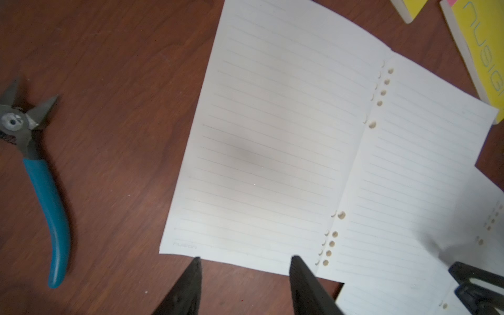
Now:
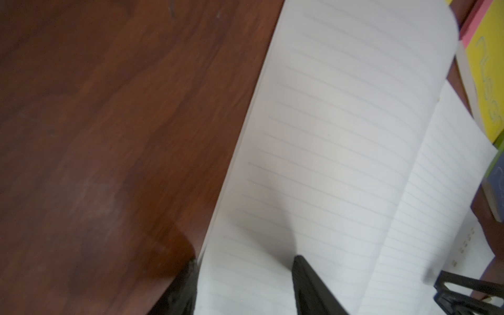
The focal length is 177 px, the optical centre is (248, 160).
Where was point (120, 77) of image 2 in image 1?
[207, 37]
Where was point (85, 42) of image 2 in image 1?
[194, 20]
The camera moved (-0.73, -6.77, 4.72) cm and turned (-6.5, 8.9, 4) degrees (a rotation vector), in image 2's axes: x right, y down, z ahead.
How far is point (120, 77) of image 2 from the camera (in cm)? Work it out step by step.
Match in image 1: (207, 37)
Lens distortion: small, but non-square pixels can throw off triangulation
Depth ≈ 6.8 cm
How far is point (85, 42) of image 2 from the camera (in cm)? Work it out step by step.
Match in image 1: (194, 20)
Lens distortion: small, but non-square pixels can throw off triangulation
Depth ≈ 6.3 cm
